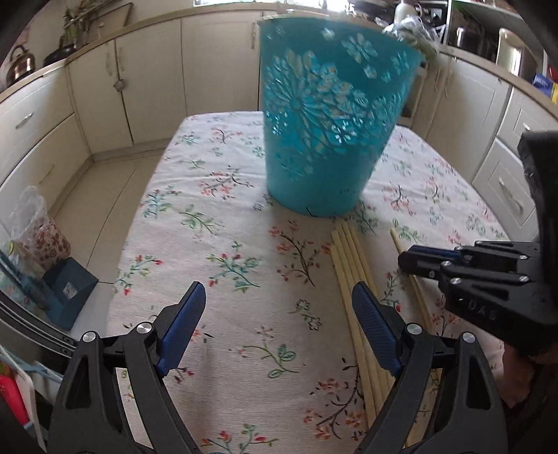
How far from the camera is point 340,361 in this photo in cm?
11.1

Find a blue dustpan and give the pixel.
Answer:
[70, 290]

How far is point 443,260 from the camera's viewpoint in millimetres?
122

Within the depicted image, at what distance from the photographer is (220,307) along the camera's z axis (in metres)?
0.13

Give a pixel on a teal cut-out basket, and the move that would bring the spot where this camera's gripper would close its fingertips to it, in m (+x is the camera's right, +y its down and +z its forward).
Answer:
(328, 119), offset (0.032, -0.102, -0.011)

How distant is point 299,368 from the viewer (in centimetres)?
10.8

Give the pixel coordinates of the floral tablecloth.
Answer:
(223, 224)

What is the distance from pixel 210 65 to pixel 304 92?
98.3cm

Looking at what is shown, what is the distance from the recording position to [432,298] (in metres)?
0.14

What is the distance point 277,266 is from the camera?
156 mm

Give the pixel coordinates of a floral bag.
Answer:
(38, 234)

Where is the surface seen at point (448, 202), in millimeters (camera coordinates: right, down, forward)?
(245, -36, 234)

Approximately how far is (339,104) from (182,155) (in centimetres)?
20.8

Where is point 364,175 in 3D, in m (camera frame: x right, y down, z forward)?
(0.073, -0.043, 0.166)

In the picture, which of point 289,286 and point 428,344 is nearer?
point 428,344

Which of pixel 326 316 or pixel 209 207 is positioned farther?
pixel 209 207

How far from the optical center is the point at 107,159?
1.00 meters

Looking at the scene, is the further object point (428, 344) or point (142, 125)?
point (142, 125)

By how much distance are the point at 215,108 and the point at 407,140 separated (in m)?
0.92

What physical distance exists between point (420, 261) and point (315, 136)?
0.399ft

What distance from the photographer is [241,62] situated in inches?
30.15
